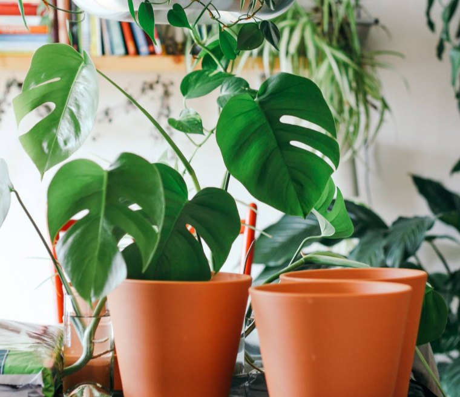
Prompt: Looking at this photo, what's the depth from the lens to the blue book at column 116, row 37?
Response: 364 cm

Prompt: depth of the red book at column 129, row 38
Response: 365 cm

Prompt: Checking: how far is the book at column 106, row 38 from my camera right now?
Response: 365 cm

